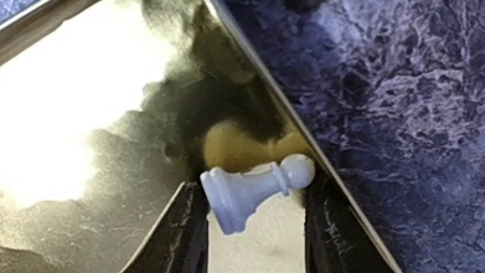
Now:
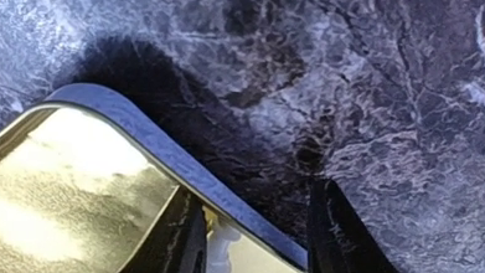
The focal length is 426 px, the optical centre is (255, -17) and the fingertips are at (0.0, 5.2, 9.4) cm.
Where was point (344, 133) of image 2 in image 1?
[395, 60]
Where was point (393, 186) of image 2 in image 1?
[430, 136]
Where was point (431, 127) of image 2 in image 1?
[477, 69]
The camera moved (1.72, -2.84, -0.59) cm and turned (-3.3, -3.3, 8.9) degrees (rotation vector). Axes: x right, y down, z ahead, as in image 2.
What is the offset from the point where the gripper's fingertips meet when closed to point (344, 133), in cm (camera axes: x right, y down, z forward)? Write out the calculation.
In image 1: (395, 60)
Lens distortion: large, but it has little effect on this depth
Corrected for the turn = (395, 60) rotated by (3.3, 3.3, -8.9) degrees = (430, 12)
Shift in y = 12 - 133 = -121 px
Pixels from centre = 12 - (-17) = 29 px
Depth = (focal length * move down - pixels from centre * move ahead) / shift = (426 * (-2.84) - 29 * (-0.59)) / (-121) = (-1209.84 - (-17.11)) / (-121) = -1192.73 / (-121) = 9.9 cm
Right of the camera ~ 2.2 cm
Down from the camera ~ 3.7 cm
From the fingertips = (right, down, depth) - fingertips = (2.2, 3.7, 9.9) - (0.0, 5.2, 9.4) = (2.2, -1.5, 0.5) cm
Between the fingers? maybe
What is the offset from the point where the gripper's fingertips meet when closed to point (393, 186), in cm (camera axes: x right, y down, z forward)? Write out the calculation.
In image 1: (430, 136)
Lens distortion: too large to triangulate
Depth by eye ~ 9.9 cm
Right of the camera ~ 3.6 cm
Down from the camera ~ 5.3 cm
From the fingertips = (right, down, depth) - fingertips = (3.6, 5.3, 9.9) - (0.0, 5.2, 9.4) = (3.6, 0.1, 0.5) cm
Between the fingers? maybe
